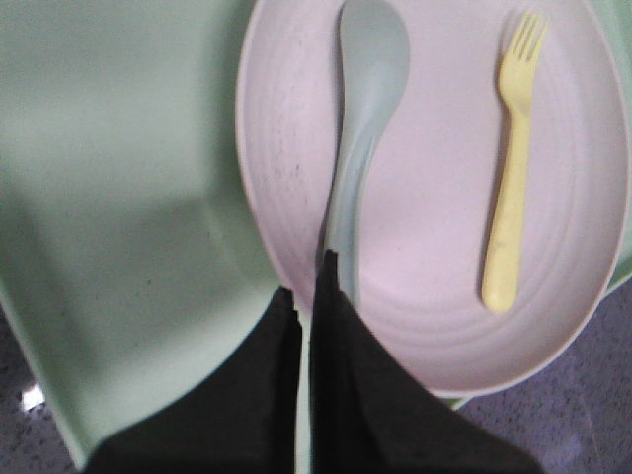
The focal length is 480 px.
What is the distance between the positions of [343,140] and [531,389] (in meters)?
0.185

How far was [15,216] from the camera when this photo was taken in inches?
5.83

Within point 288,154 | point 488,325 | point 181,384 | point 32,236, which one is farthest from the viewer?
point 488,325

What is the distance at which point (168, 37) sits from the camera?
0.175 metres

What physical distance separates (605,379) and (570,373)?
1.44 inches

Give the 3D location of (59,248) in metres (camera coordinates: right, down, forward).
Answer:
(-0.083, 0.011, 0.157)

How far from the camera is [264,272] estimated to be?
191mm

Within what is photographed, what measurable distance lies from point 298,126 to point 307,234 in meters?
0.044

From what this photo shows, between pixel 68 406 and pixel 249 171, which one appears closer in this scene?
pixel 68 406

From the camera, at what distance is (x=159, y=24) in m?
0.174

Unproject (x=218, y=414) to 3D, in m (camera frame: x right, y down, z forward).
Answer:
(-0.013, 0.027, 0.067)

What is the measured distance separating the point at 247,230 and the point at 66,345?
0.234 ft

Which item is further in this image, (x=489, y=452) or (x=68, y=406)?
(x=68, y=406)

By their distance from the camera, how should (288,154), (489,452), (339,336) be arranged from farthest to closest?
1. (288,154)
2. (339,336)
3. (489,452)

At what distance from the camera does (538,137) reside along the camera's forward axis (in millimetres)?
278

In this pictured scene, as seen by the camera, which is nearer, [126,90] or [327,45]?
[126,90]

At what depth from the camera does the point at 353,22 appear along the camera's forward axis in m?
0.204

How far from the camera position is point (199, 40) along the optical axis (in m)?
0.180

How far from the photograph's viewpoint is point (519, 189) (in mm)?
253

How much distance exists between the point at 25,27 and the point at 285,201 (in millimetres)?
105

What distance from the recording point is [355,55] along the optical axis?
201 millimetres

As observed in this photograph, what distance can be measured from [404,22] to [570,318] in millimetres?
169

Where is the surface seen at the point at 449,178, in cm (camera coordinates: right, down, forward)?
(6.6, -1.8, 24.2)
